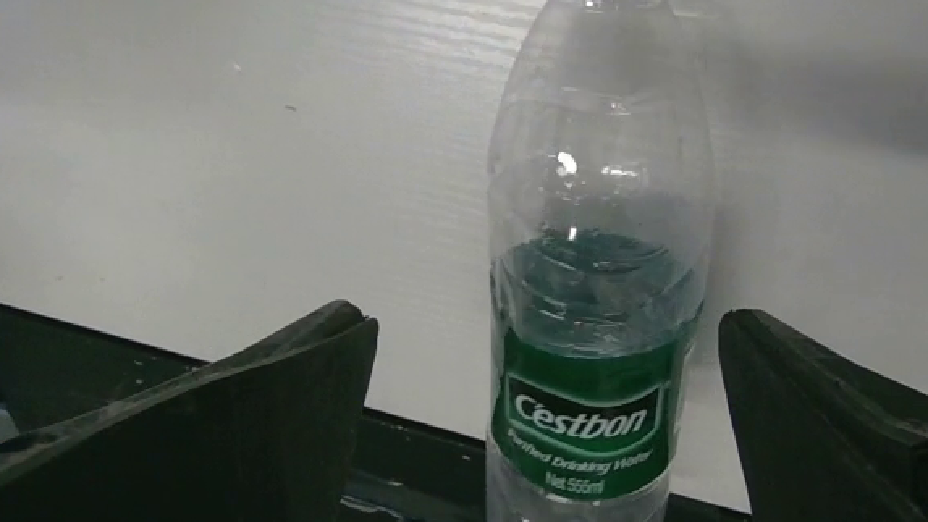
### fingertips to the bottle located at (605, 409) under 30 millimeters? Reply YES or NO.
NO

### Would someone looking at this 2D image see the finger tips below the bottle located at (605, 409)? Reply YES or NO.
NO

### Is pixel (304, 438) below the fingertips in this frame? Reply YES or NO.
YES

